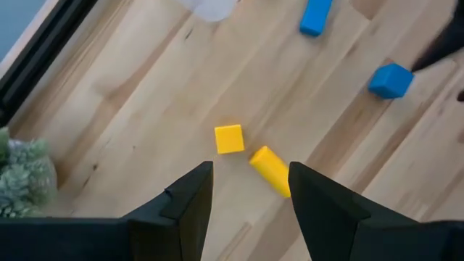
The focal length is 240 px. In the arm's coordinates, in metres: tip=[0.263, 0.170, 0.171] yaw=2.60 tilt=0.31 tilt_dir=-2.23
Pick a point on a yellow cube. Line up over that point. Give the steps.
Yellow cube: pixel (230, 138)
Spot straight below the gripper: (237, 144)
Offset right in the image ≈ -0.009 m
Offset up in the image ≈ 0.007 m
Image right, in the arm's axes = (cos(yaw), sin(yaw)) = (cos(2.60), sin(2.60)) = (-0.857, 0.516)
Image up, in the arm's axes = (-sin(yaw), cos(yaw)) = (-0.516, -0.857)
Move = offset right × image right + offset up × image up = -0.009 × (-0.857, 0.516) + 0.007 × (-0.516, -0.857) = (0.004, -0.011) m
Target = tip + move = (0.263, 0.170) + (0.004, -0.011) = (0.267, 0.159) m
Length of the move = √(0.004² + (-0.011)²) = 0.012 m
Lined up before moving (within 0.02 m)? 0.012 < 0.02, so yes
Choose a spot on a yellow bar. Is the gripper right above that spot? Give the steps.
Yellow bar: pixel (270, 168)
Spot straight below the gripper: (237, 144)
Offset right in the image ≈ 0.037 m
Offset up in the image ≈ -0.029 m
Image right, in the arm's axes = (cos(yaw), sin(yaw)) = (cos(2.60), sin(2.60)) = (-0.857, 0.516)
Image up, in the arm's axes = (-sin(yaw), cos(yaw)) = (-0.516, -0.857)
Move = offset right × image right + offset up × image up = 0.037 × (-0.857, 0.516) + (-0.029) × (-0.516, -0.857) = (-0.017, 0.044) m
Target = tip + move = (0.263, 0.170) + (-0.017, 0.044) = (0.246, 0.214) m
Length of the move = √((-0.017)² + 0.044²) = 0.047 m
Lined up (within 0.02 m)? 0.047 ≥ 0.02, so no
